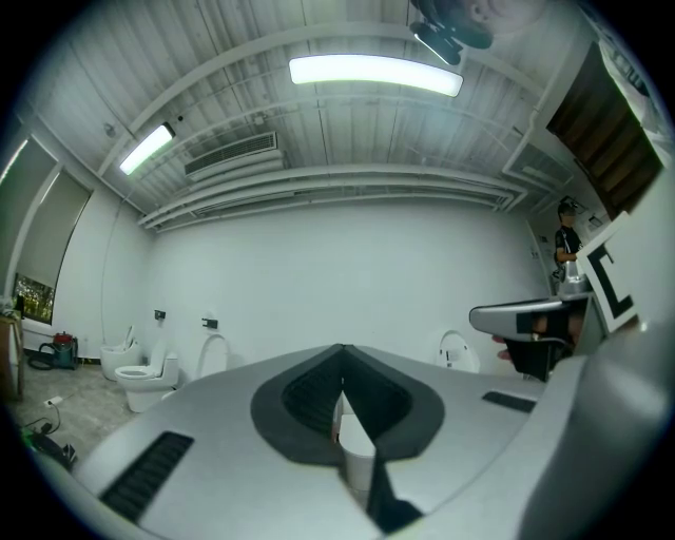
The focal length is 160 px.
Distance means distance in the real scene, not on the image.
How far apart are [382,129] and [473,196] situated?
147.2cm

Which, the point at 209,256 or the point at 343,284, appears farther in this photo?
the point at 209,256

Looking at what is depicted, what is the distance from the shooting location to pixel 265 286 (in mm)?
1549

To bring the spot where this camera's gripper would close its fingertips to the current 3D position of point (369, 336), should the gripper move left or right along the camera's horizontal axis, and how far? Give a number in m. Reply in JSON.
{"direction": "right", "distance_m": 0.261}

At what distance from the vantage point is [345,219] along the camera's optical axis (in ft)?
5.746

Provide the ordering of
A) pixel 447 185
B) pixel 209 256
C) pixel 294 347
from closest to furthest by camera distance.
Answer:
pixel 294 347 → pixel 447 185 → pixel 209 256

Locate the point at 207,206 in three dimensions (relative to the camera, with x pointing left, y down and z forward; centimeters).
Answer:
(183.2, -87.4, 175.5)

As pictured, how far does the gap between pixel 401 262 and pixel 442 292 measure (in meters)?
0.526

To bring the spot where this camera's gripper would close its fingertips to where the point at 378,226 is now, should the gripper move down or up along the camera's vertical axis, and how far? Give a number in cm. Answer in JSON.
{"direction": "up", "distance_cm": 52.8}

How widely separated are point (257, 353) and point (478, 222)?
3042 mm

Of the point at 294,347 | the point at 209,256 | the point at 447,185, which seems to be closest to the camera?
the point at 294,347

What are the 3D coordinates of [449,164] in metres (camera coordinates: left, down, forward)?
(-1.374, -1.312, 1.540)

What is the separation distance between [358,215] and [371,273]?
0.703 m

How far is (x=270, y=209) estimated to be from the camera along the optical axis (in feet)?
5.901

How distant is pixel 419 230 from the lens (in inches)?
65.73

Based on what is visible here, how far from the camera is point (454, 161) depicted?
1498 mm

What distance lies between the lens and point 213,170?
4.406 ft

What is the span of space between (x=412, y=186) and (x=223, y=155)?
84.15 inches

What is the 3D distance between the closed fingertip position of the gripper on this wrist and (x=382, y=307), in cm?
140.4

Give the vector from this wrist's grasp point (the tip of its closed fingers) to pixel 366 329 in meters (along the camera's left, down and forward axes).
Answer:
(-0.234, 0.491, 1.259)

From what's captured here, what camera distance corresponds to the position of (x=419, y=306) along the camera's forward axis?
1408 millimetres

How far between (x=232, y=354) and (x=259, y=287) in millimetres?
769

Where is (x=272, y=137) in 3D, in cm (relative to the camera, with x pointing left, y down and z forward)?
(61.4, -121.0, 115.7)

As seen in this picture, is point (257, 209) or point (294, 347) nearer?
point (294, 347)

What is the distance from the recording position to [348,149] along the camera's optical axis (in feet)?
4.950

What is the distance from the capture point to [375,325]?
137.5cm

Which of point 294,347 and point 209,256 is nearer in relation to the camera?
point 294,347
